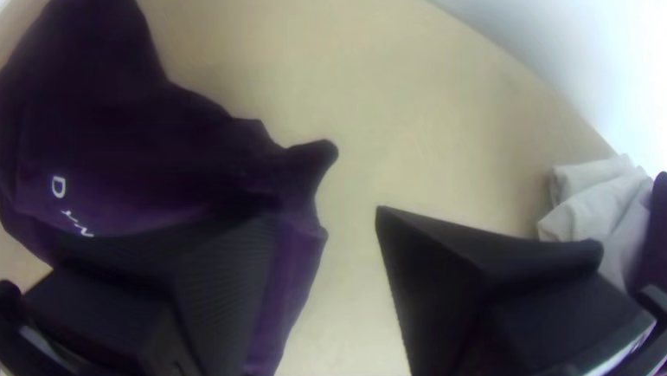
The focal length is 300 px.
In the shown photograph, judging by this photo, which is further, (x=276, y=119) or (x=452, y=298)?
(x=276, y=119)

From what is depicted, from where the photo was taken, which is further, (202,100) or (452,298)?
(202,100)

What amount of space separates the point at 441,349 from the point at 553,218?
8.30 inches

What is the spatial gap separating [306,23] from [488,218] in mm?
242

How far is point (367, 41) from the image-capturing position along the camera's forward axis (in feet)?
0.830

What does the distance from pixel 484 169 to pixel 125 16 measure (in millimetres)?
387

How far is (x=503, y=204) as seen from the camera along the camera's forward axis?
0.743ft

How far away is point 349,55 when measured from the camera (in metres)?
0.247

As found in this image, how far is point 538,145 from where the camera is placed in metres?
0.244

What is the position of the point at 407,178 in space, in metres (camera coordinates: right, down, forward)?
(0.057, -0.007, 0.225)

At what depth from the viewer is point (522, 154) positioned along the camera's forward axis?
23.9 cm

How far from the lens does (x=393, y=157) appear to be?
0.228 metres

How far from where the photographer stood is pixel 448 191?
0.225 m

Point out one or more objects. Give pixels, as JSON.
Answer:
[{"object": "t-shirt", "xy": [114, 137]}]

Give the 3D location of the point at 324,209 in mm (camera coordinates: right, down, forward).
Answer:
(-6, 15, 214)

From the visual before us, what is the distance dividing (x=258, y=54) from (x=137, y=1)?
193mm

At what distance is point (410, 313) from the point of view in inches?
3.25

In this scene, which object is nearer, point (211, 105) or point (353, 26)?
point (211, 105)
